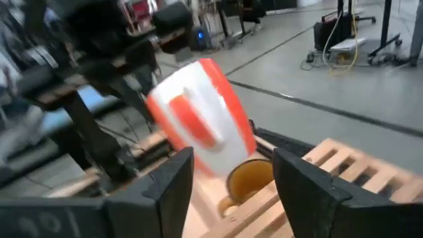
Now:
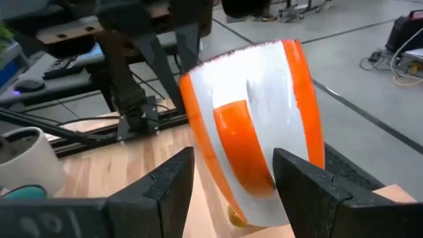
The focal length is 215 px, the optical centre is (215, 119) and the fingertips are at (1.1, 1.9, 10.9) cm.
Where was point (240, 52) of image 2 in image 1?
[176, 72]
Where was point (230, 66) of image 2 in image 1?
[175, 80]
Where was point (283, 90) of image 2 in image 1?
[209, 87]
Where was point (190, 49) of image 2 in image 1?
[148, 80]
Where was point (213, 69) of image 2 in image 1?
[163, 86]
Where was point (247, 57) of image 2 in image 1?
[181, 74]
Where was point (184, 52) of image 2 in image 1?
[144, 83]
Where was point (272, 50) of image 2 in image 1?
[195, 67]
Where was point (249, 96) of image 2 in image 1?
[188, 94]
